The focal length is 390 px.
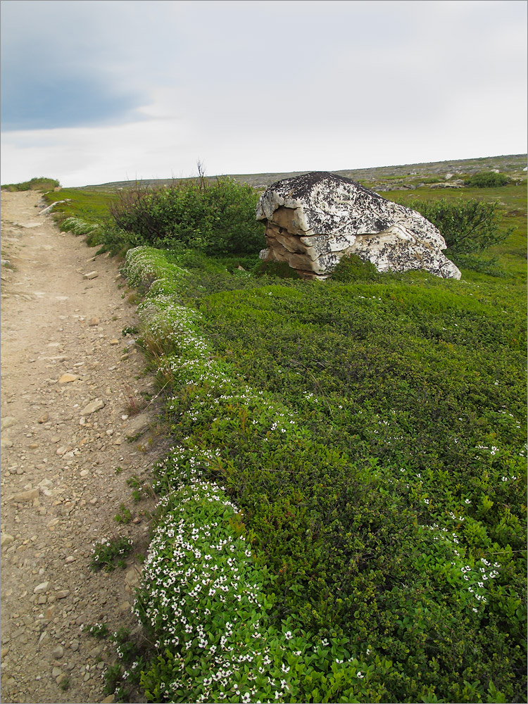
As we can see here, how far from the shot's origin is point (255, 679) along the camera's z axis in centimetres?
362

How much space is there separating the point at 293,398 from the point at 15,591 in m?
5.38

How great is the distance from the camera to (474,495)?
241 inches

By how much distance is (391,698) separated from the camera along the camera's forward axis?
388 centimetres

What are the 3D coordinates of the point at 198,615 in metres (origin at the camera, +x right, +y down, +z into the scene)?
(-0.71, 2.83, 4.20)

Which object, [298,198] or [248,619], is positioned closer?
[248,619]

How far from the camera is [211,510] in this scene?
5.34 meters

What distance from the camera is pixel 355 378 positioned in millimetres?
8828

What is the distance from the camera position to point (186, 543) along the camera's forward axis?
4809 mm

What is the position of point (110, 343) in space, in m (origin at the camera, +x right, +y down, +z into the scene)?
(-4.78, -0.25, 12.18)

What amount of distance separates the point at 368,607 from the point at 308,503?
1.48 metres

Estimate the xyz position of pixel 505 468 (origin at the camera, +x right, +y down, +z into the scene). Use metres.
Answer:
(4.00, 1.93, 6.49)

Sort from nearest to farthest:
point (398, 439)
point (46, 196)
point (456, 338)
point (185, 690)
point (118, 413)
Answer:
point (185, 690), point (398, 439), point (118, 413), point (456, 338), point (46, 196)

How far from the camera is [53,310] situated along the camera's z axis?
48.9ft

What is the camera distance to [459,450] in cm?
686

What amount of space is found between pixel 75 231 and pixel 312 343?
24188 mm

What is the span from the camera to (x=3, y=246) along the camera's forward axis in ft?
74.8

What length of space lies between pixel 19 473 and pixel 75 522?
190 centimetres

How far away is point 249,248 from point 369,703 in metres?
19.4

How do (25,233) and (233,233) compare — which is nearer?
(233,233)

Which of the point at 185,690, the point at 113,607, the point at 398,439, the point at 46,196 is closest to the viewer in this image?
the point at 185,690

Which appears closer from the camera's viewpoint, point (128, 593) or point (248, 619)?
point (248, 619)

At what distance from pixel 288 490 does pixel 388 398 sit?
11.5ft
